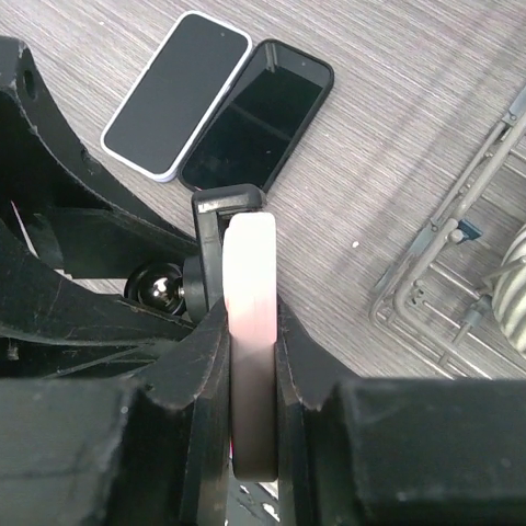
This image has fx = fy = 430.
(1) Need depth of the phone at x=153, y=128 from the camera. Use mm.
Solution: 362 mm
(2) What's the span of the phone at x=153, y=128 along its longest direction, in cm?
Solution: 15.1 cm
